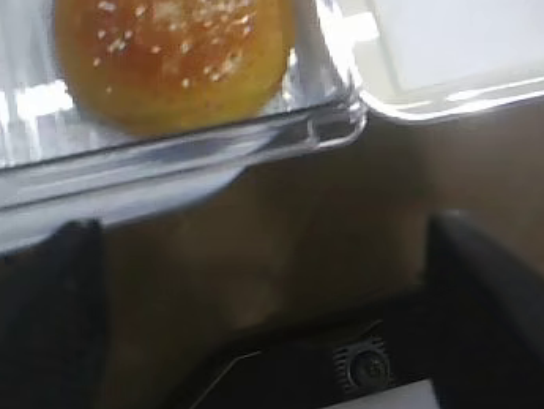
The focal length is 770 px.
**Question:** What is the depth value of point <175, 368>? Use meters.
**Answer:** roughly 1.09 m

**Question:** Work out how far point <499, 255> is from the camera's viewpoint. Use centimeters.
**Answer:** roughly 10 cm

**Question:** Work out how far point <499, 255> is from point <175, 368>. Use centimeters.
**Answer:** roughly 102 cm

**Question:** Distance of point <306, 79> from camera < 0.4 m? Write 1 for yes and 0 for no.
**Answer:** 1

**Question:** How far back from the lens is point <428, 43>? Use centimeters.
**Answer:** roughly 32 cm

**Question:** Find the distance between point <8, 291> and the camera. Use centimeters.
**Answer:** roughly 9 cm

